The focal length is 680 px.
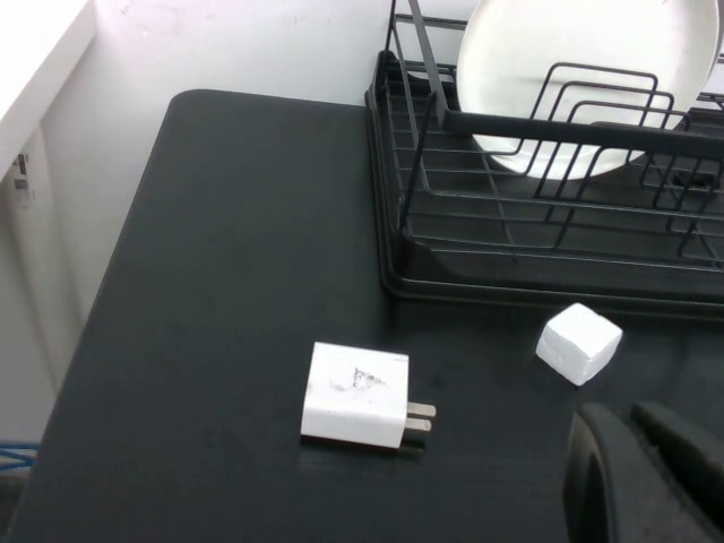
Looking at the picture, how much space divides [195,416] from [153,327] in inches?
2.97

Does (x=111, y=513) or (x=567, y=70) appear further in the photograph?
(x=567, y=70)

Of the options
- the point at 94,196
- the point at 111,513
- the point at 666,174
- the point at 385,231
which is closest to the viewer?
the point at 111,513

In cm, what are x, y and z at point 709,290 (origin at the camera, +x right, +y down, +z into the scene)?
(25.1, 0.7, 49.2)

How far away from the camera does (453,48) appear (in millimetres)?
670

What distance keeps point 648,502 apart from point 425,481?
0.938ft

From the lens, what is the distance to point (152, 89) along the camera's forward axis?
676 millimetres

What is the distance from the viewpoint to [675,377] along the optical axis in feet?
1.47

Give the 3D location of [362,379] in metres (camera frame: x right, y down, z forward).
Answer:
(0.002, 0.052, 0.361)

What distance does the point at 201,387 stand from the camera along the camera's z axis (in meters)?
0.38

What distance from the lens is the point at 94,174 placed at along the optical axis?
2.406ft

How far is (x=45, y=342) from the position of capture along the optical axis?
0.81 metres

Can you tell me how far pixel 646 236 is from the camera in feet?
1.78

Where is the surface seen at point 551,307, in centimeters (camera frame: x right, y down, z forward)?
(13.4, 1.8, 47.4)

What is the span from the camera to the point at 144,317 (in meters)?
0.42

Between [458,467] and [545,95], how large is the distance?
337 mm

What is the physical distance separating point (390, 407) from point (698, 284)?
27.9cm

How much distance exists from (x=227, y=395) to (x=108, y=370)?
7.0 cm

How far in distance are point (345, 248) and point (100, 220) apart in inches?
15.43

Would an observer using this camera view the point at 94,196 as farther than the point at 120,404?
Yes

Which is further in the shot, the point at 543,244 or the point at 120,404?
the point at 543,244

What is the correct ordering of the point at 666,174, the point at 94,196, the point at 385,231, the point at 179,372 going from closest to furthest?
the point at 179,372 < the point at 385,231 < the point at 666,174 < the point at 94,196

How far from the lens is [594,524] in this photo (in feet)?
0.32
